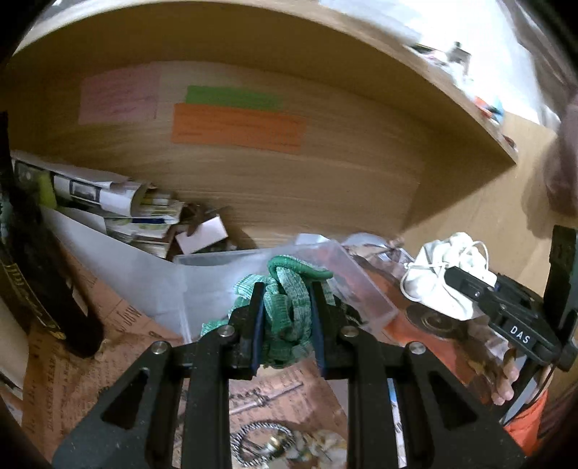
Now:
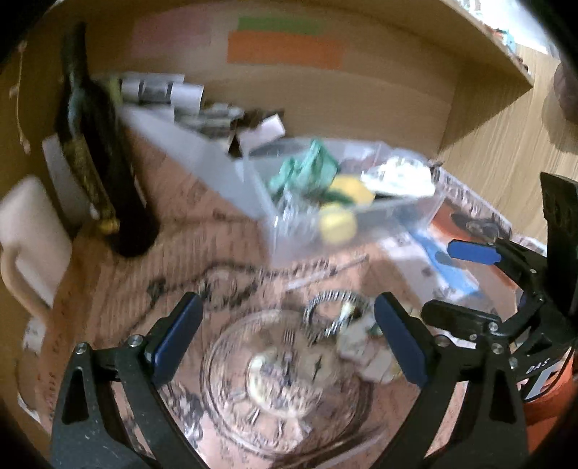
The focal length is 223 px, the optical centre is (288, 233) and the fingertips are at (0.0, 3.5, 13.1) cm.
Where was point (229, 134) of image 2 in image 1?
[165, 240]
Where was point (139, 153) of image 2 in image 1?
[73, 265]
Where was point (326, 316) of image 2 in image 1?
[256, 443]
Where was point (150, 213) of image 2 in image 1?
[93, 318]
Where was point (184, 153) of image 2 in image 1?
[117, 267]
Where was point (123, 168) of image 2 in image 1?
[57, 287]
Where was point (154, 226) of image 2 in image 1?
[98, 329]
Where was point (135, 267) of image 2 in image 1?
[85, 370]
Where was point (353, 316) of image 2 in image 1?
[276, 452]
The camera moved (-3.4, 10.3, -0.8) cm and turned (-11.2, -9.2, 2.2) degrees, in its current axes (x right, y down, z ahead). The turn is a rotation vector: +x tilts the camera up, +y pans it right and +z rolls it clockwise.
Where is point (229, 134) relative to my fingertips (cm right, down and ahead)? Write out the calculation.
In image 1: (165, 240)
Lens distortion: too large to triangulate
Depth ≈ 28.2 cm
Right of the camera ≈ -8.4 cm
Down from the camera ≈ -14.0 cm
Offset = (right, down, depth) − fingertips = (-8.4, -14.0, 28.2) − (0.0, 3.5, 13.1) = (-8.4, -17.5, 15.1) cm
Between the fingers? no
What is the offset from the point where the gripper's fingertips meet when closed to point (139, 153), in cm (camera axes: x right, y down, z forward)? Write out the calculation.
In image 1: (73, 265)
Lens distortion: too large to triangulate
Depth ≈ 20.4 cm
Right of the camera ≈ -17.4 cm
Down from the camera ≈ -9.3 cm
Offset = (right, down, depth) − fingertips = (-17.4, -9.3, 20.4) − (0.0, 3.5, 13.1) = (-17.4, -12.8, 7.3) cm
Between the fingers? no
